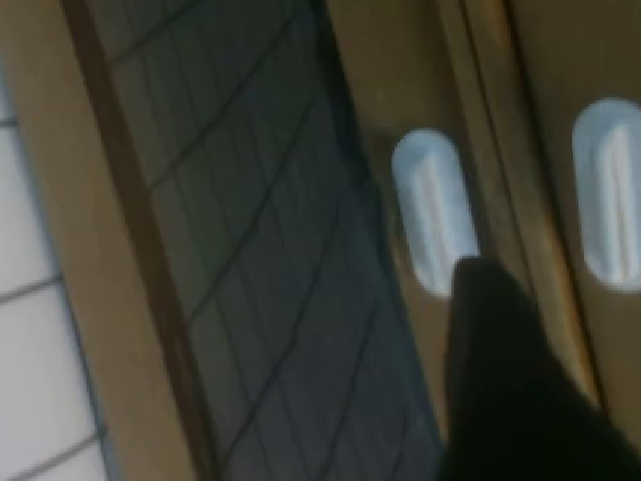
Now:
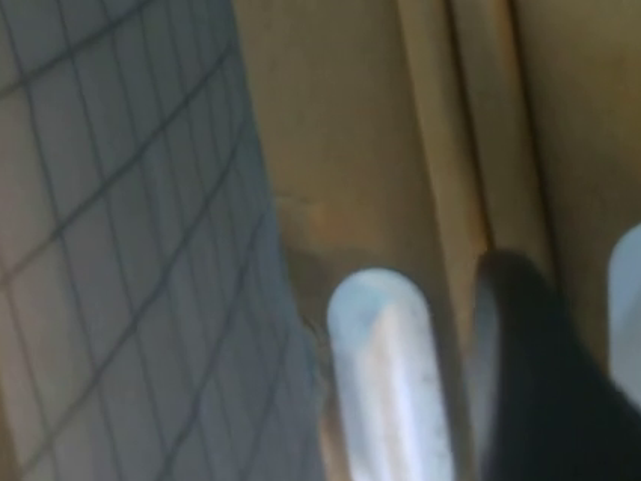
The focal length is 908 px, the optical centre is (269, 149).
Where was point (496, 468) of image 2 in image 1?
on the gripper
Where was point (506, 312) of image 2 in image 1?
on the gripper
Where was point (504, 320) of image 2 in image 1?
on the gripper
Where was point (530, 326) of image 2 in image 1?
on the gripper
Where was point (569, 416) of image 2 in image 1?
on the gripper
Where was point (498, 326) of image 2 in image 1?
on the gripper
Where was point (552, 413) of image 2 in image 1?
on the gripper
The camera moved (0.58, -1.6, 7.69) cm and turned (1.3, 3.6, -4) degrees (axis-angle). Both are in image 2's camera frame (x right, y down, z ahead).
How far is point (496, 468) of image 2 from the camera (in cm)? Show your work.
In image 1: it moves with the camera, so can't triangulate
Depth ≈ 7.1 cm
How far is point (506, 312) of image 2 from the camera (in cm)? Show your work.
In image 1: it moves with the camera, so can't triangulate
Depth ≈ 9.8 cm
